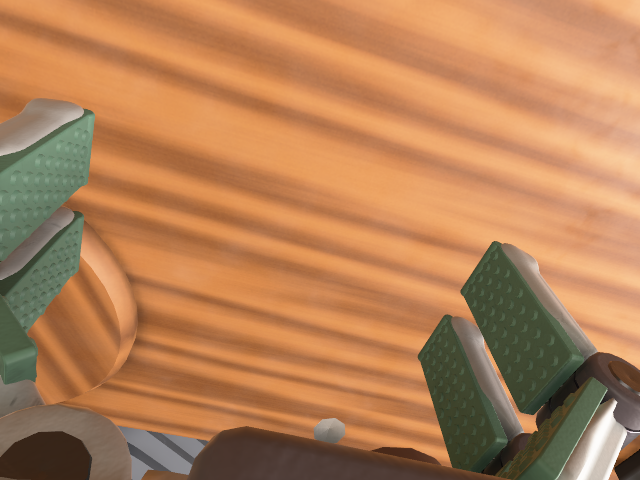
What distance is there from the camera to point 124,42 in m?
0.267

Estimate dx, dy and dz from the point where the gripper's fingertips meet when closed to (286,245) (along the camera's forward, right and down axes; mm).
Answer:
(220, -15, 0)

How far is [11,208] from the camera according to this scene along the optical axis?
0.086 meters

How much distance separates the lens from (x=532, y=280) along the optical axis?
0.388ft

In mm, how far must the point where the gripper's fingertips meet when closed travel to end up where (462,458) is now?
73

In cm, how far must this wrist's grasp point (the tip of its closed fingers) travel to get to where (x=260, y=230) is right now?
21.5

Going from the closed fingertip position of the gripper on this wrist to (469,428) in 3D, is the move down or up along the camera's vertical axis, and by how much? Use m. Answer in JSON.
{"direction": "down", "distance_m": 0.046}

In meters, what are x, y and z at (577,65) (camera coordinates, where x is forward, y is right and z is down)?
(0.273, 0.154, -0.104)

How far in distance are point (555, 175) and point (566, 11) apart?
0.106m

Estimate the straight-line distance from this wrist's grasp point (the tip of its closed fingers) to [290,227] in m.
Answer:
0.211

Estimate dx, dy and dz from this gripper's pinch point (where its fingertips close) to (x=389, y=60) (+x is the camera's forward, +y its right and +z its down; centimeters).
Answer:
(13.6, 5.2, -11.1)

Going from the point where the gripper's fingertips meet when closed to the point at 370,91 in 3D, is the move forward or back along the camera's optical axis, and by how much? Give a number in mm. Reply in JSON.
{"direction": "forward", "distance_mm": 148}

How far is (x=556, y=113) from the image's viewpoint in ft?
0.953

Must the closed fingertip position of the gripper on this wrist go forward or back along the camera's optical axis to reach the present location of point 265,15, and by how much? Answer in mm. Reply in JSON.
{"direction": "forward", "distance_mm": 122}

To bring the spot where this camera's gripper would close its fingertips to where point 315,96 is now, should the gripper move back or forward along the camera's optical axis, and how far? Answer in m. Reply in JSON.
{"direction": "forward", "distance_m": 0.150}

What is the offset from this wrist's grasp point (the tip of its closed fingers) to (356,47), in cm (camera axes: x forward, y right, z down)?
(13.2, 3.2, -11.7)

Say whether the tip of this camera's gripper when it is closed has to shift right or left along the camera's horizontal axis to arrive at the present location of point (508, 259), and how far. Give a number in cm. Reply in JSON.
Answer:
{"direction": "right", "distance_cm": 6.3}

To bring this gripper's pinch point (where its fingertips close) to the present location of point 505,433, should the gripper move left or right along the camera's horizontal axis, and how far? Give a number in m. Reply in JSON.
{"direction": "right", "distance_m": 0.059}

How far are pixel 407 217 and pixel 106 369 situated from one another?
304mm

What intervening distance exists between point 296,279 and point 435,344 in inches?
9.23
